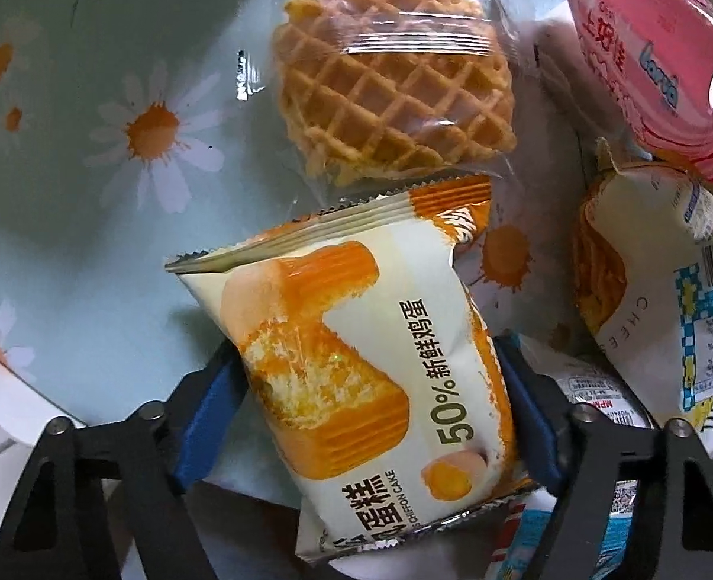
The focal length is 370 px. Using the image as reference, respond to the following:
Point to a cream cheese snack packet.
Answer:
[660, 284]

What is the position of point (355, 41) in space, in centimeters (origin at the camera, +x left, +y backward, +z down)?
(0.1, -9.4, -7.6)

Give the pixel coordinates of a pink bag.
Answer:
(678, 77)

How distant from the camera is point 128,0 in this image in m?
0.10

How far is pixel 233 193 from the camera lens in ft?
0.38

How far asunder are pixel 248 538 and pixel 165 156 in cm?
14.7

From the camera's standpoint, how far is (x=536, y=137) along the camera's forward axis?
0.14m

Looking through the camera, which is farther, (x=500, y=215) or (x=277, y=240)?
(x=500, y=215)

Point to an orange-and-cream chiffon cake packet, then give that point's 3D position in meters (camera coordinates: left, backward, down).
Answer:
(364, 356), at (-0.002, -0.088, 0.016)

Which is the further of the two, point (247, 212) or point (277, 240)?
point (247, 212)

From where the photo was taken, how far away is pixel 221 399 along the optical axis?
0.299 feet

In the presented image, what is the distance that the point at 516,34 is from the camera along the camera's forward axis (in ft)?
0.42

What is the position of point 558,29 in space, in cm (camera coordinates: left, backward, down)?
(-10.2, -12.7, -12.8)

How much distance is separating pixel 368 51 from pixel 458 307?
0.08 metres

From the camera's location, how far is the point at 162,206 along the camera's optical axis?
10.9 cm

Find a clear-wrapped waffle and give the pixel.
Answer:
(393,77)

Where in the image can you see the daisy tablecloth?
(44, 130)

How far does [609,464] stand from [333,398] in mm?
67

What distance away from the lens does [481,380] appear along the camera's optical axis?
0.291 ft

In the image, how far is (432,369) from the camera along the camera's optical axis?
0.09m

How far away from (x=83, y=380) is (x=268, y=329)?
0.271 feet

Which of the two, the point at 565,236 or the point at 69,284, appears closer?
the point at 69,284
